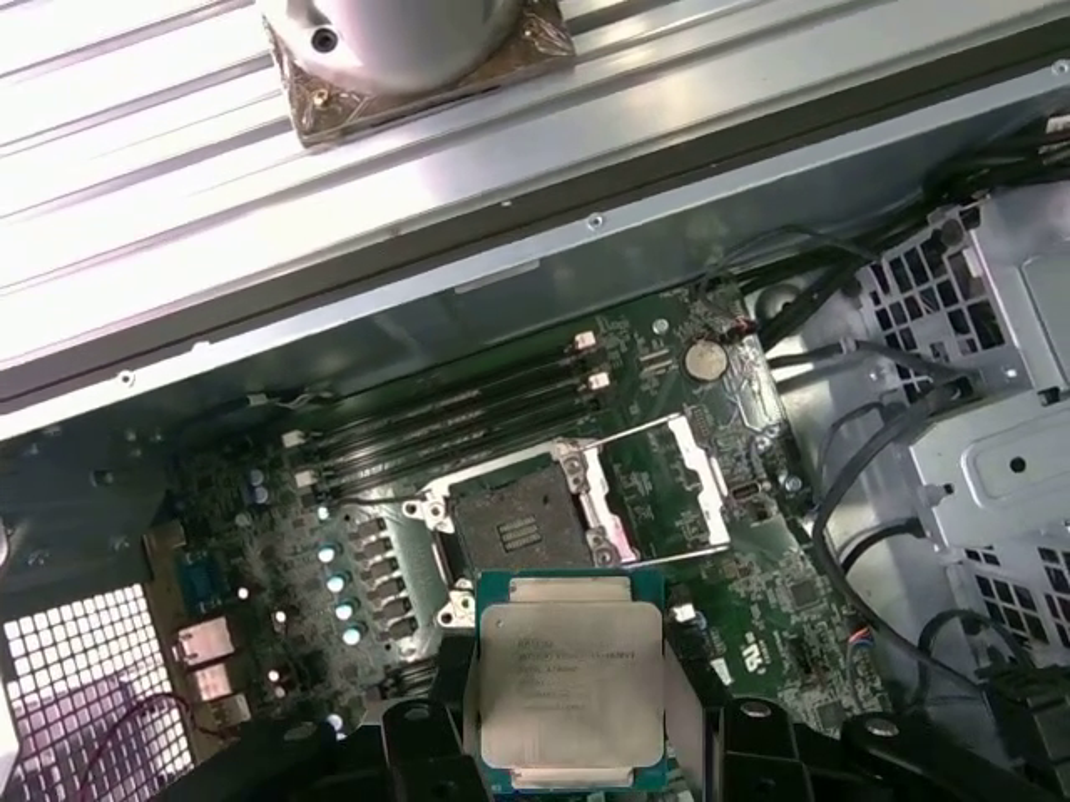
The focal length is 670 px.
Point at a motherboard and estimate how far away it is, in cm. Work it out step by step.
Location: (619, 438)
Edge pixels: (191, 676), (809, 495)
Apparent span = sqrt((809 - 191)^2 + (676 - 495)^2) = 644 px
Actual span ≈ 29.9 cm
Distance from the camera = focal length * actual span / apparent span = 670 * 29.9 / 644 = 31.1 cm
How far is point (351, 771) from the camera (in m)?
0.102
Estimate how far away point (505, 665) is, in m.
0.154
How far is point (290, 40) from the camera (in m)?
0.340
